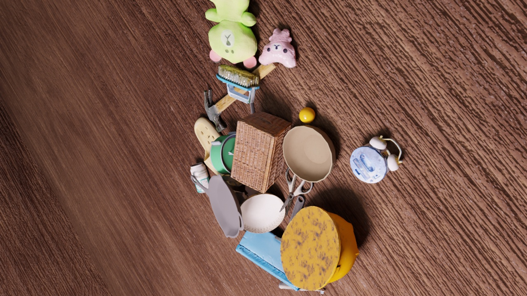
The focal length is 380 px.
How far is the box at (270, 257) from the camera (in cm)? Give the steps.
Edges: (236, 246), (299, 288)
True size across the view ≈ 23.5 cm
Size in pixels = √((299 - 236)² + (288 - 246)²) = 76 px
Distance from the camera = focal length × true size / size in pixels = 380 × 23.5 / 76 = 117.5 cm
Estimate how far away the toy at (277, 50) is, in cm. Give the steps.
Edges: (286, 29), (286, 67)
True size across the view ≈ 9.6 cm
Size in pixels = 67 - 29 = 38 px
Distance from the camera = focal length × true size / size in pixels = 380 × 9.6 / 38 = 96.0 cm
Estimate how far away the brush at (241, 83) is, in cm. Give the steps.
Edges: (218, 70), (259, 87)
True size across the view ≈ 12.3 cm
Size in pixels = √((259 - 218)² + (87 - 70)²) = 44 px
Distance from the camera = focal length × true size / size in pixels = 380 × 12.3 / 44 = 106.2 cm
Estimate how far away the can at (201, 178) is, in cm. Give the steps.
Edges: (194, 164), (204, 192)
True size across the view ≈ 10.7 cm
Size in pixels = √((204 - 194)² + (192 - 164)²) = 30 px
Distance from the camera = focal length × true size / size in pixels = 380 × 10.7 / 30 = 135.5 cm
